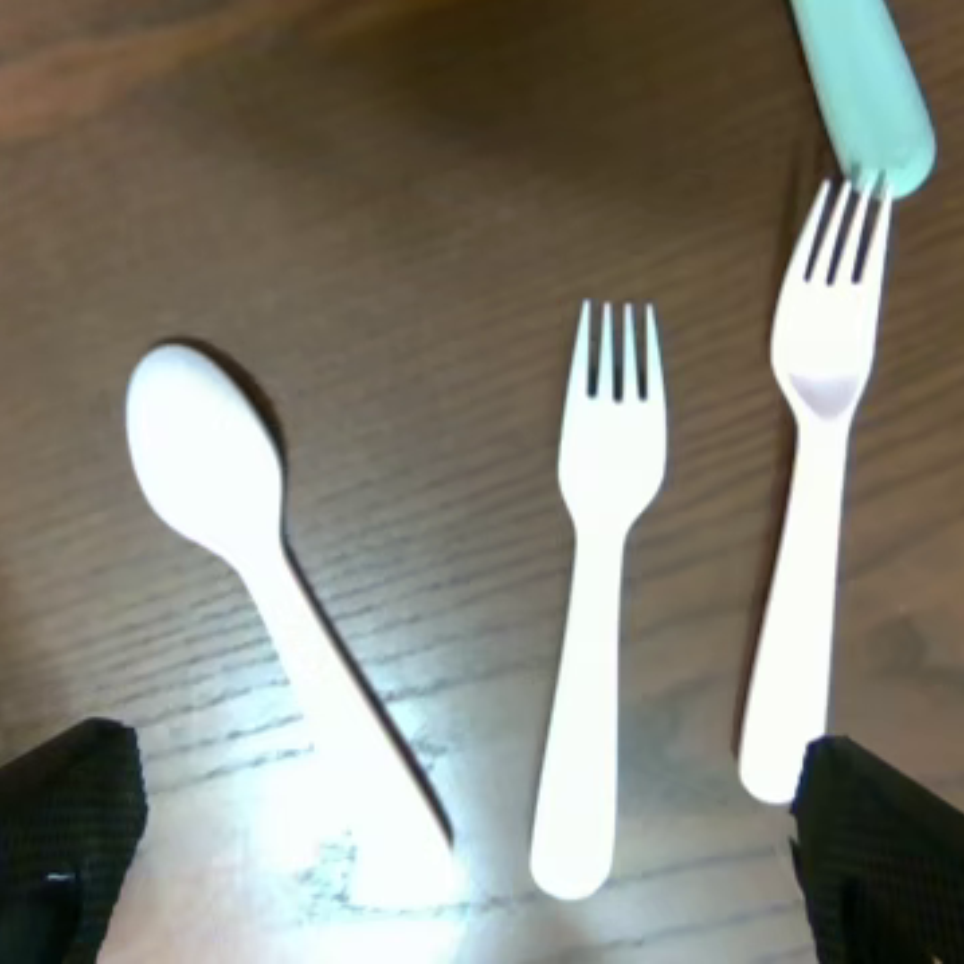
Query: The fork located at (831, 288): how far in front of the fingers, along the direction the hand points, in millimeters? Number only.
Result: 140
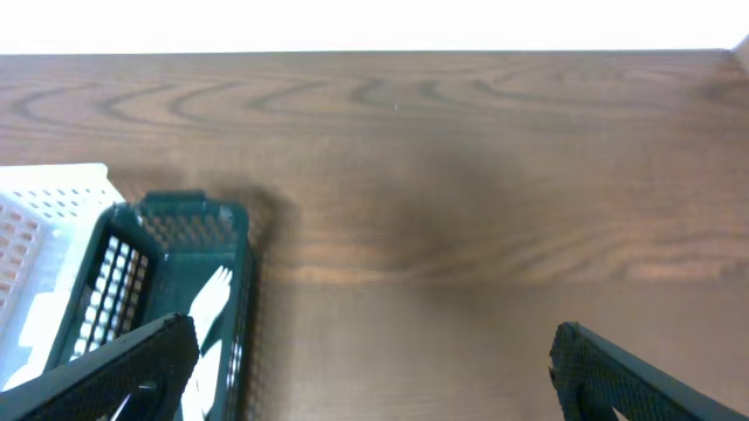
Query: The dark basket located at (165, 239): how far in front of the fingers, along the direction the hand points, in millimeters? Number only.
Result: 249
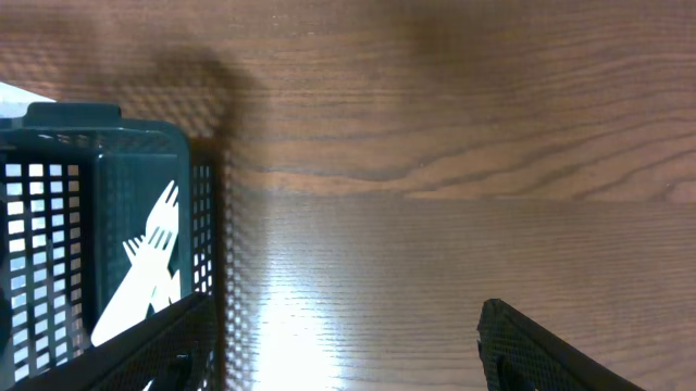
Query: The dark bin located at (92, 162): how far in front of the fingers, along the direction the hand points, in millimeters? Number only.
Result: 198
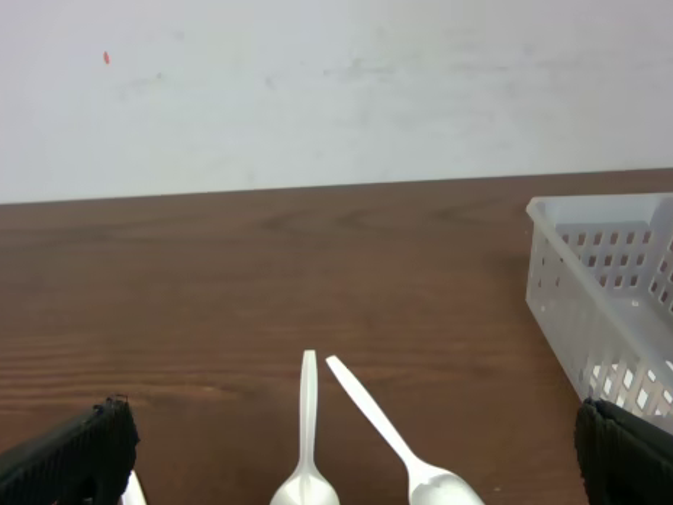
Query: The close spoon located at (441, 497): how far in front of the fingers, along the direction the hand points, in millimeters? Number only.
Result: 96
